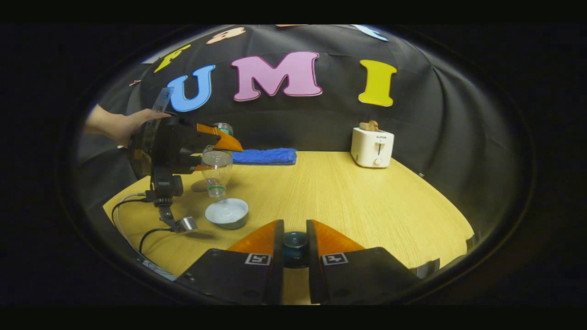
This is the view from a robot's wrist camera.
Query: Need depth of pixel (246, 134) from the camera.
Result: 67.4 cm
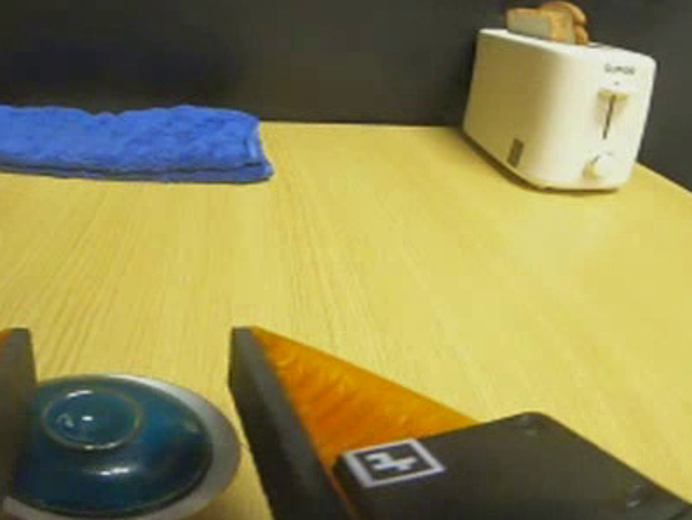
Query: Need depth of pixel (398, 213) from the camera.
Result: 46.6 cm
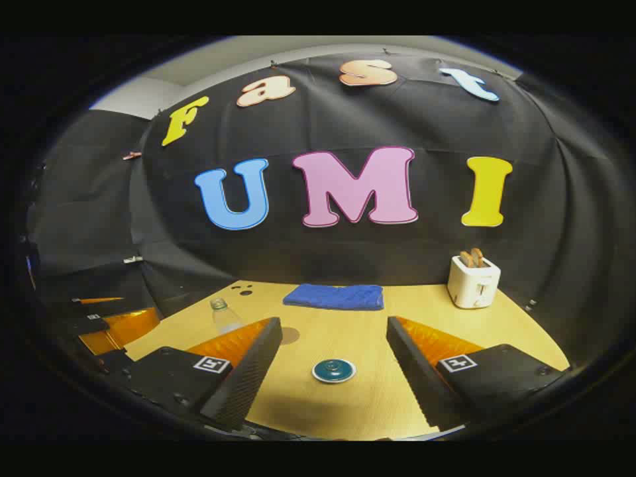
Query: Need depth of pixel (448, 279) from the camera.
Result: 69.9 cm
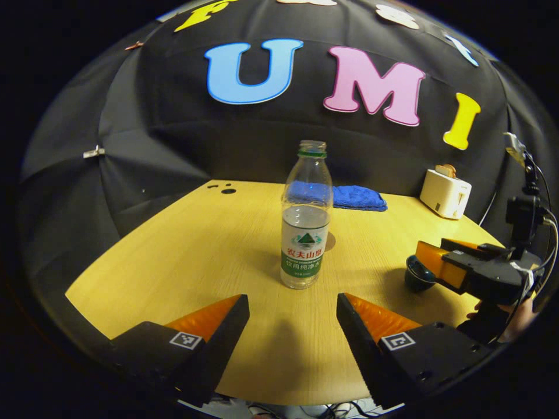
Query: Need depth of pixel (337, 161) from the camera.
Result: 60.2 cm
